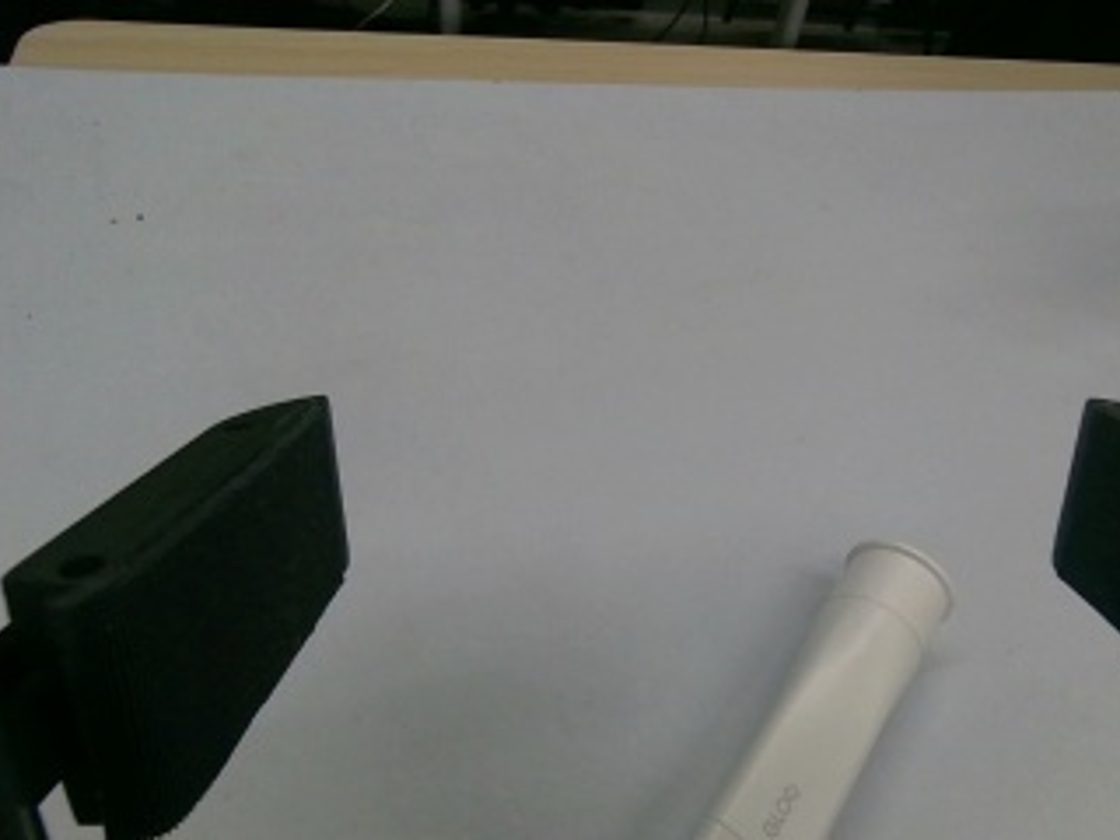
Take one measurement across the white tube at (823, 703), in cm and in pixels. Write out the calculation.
Actual span ~ 2.0 cm
Opposite edges: (789, 685), (876, 732)
Apparent span = sqrt((876 - 789)**2 + (732 - 685)**2) = 99 px
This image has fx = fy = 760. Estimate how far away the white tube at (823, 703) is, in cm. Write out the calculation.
Depth = focal length * actual span / apparent span = 760 * 2.0 / 99 = 15.4 cm
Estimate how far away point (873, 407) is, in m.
0.25
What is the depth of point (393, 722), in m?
0.16
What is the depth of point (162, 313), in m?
0.22
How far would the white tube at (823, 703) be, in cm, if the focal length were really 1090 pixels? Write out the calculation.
Depth = focal length * actual span / apparent span = 1090 * 2.0 / 99 = 22.0 cm
